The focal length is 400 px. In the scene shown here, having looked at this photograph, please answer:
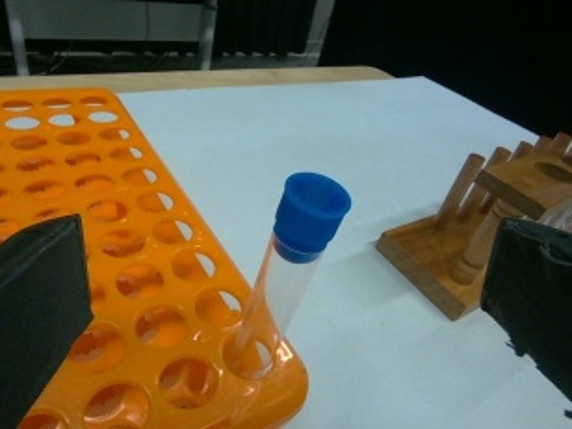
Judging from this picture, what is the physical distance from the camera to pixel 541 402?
21.6 cm

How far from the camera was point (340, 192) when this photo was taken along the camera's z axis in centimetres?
10.0

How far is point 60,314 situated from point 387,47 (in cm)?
146.8

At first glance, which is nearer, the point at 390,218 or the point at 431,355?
the point at 431,355

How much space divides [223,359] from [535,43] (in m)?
1.150

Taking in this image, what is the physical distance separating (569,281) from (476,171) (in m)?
0.208

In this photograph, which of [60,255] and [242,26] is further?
[242,26]

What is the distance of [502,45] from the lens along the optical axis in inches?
41.98

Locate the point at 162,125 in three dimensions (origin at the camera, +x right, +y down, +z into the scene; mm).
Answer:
(-109, -78, 346)

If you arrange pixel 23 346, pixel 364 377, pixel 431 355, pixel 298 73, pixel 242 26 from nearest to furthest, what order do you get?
1. pixel 23 346
2. pixel 364 377
3. pixel 431 355
4. pixel 298 73
5. pixel 242 26

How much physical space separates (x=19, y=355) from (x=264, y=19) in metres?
2.602

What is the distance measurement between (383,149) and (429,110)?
16.6cm

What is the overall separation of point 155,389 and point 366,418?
10.6cm

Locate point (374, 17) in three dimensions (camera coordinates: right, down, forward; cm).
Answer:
(29.0, -65.7, 137.6)

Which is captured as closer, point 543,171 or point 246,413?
point 246,413

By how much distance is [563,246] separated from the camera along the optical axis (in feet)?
0.246

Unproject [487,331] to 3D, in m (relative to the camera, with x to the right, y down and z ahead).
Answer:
(0.116, 0.068, 0.246)

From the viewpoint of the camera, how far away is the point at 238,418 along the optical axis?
0.121 meters

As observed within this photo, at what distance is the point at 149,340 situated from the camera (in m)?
0.136

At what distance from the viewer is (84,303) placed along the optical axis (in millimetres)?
79

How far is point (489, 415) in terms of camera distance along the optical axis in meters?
0.202

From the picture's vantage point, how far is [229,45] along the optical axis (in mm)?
2348

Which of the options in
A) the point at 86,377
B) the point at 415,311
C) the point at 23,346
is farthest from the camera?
the point at 415,311
